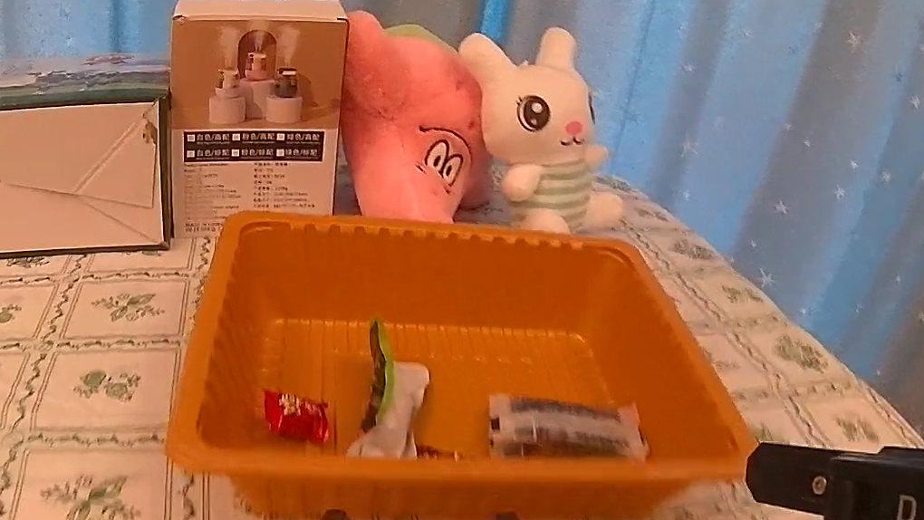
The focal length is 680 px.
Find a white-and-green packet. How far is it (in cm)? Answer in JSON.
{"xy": [391, 405], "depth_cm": 35.2}
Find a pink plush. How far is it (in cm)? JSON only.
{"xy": [410, 130], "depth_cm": 53.7}
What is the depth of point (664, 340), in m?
0.39
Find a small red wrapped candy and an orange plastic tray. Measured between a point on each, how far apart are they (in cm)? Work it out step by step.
Small red wrapped candy: pixel (298, 417), depth: about 34.3 cm
Orange plastic tray: pixel (690, 382), depth: about 35.4 cm
Offset in the image plane: about 21.2 cm
Depth offset = 35.4 - 34.3 = 1.1 cm
Straight-line distance = sqrt(offset in the image plane^2 + depth offset^2) = sqrt(21.2^2 + 1.1^2) = 21.2 cm
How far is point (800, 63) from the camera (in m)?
0.74
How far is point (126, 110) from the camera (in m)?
0.44
